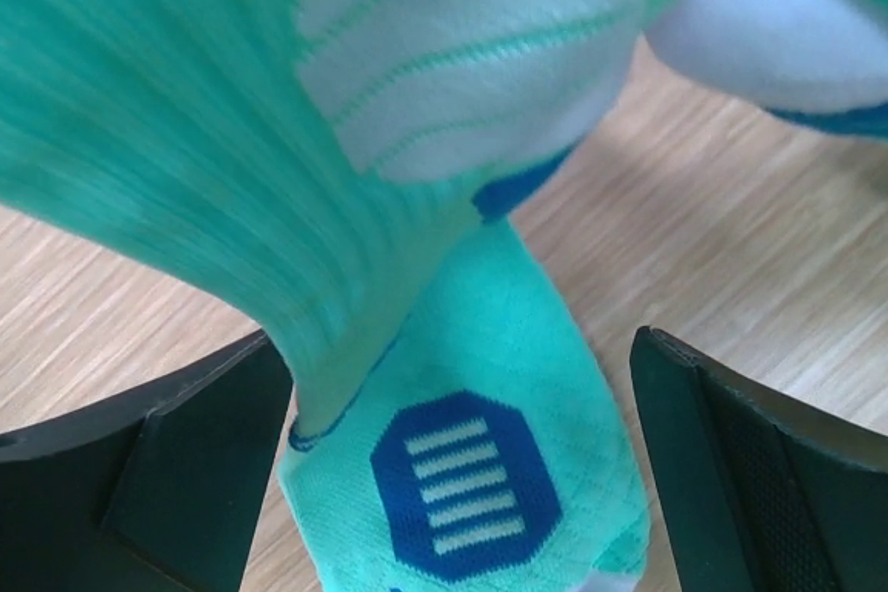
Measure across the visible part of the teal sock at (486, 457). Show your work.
True size ≈ 9.3 cm
Opposite edges: (304, 535), (614, 404)
Size in the image = √((614 - 304)² + (535 - 404)²) = 337 px
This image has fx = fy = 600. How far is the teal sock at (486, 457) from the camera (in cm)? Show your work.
Depth = focal length · true size / size in the image = 600 · 9.3 / 337 = 16.6 cm
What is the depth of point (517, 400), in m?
0.17
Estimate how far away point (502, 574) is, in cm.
15.5
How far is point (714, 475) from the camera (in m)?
0.10
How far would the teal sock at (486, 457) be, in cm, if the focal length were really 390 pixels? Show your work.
Depth = focal length · true size / size in the image = 390 · 9.3 / 337 = 10.8 cm
